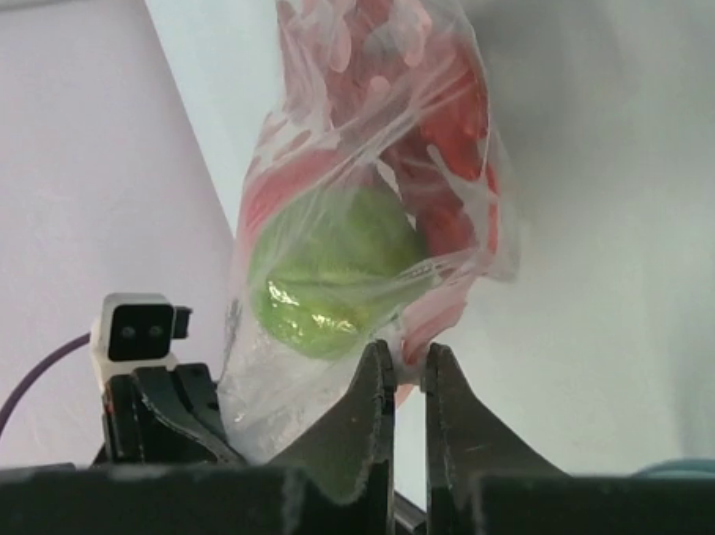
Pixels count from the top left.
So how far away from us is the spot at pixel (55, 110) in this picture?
Approx. 85.1 centimetres

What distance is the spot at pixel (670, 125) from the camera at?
Approx. 22.8 centimetres

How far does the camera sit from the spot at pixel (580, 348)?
Approx. 31.8 centimetres

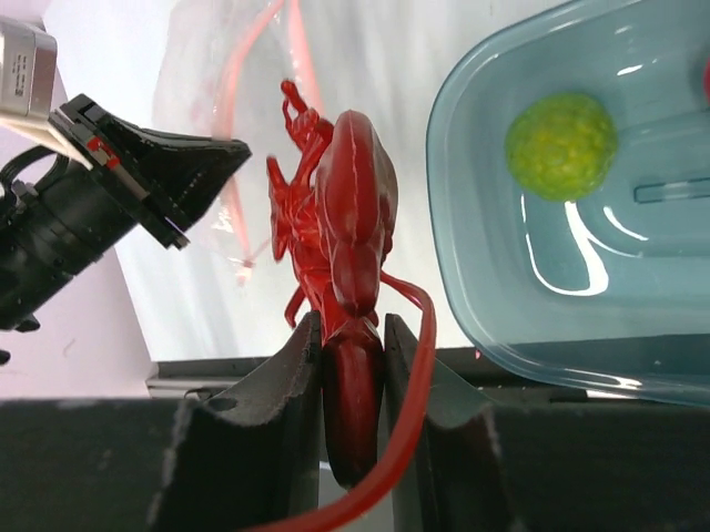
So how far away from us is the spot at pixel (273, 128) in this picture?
Approx. 53.4 centimetres

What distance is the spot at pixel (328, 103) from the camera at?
Approx. 47.8 centimetres

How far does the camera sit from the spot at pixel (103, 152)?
Approx. 26.0 centimetres

